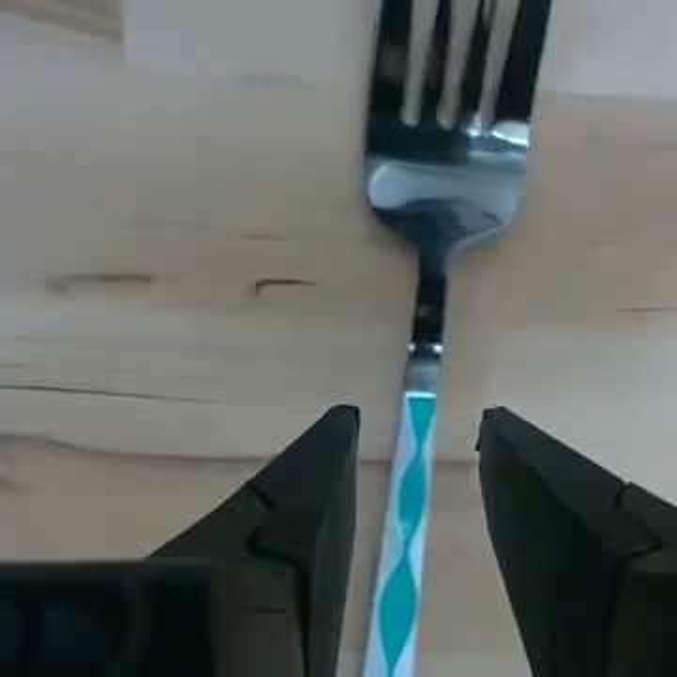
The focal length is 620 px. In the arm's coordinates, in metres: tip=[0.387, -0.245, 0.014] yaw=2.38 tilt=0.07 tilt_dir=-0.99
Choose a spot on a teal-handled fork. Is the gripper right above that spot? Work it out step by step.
Teal-handled fork: at (425, 226)
Where the gripper would land: (430, 400)
Offset right in the picture: about -0.001 m
Offset up in the picture: about 0.035 m
Picture right, in the arm's axes = (cos(yaw), sin(yaw)) = (cos(2.38), sin(2.38)) = (-0.724, 0.690)
Picture up, in the arm's axes = (-sin(yaw), cos(yaw)) = (-0.690, -0.724)
Move = offset right * picture right + offset up * picture up = -0.001 * (-0.724, 0.690) + 0.035 * (-0.690, -0.724) = (-0.023, -0.026) m
New position = tip + move = (0.387, -0.245) + (-0.023, -0.026) = (0.364, -0.271) m
Distance to move = sqrt((-0.023)^2 + (-0.026)^2) = 0.035 m
Lined up (within 0.02 m)? 0.035 >= 0.02, so no
